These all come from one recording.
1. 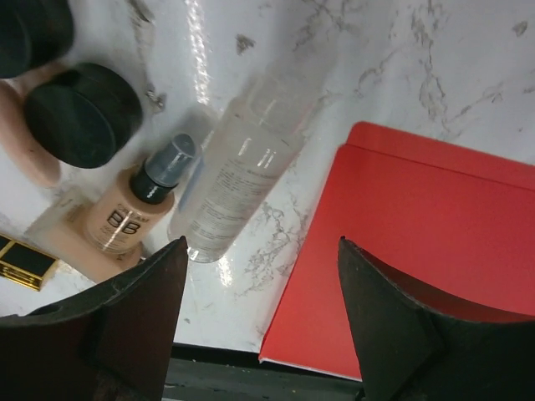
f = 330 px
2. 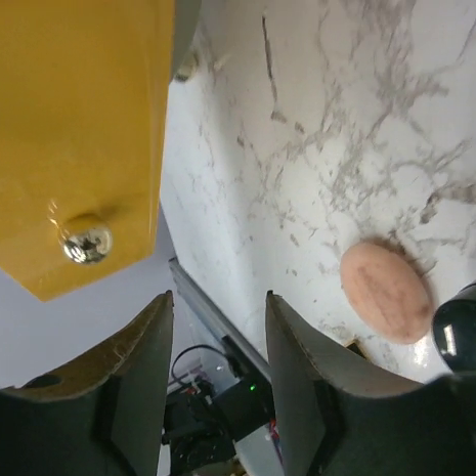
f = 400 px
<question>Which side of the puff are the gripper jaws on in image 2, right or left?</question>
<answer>left</answer>
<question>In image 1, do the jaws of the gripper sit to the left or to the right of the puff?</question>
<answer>right</answer>
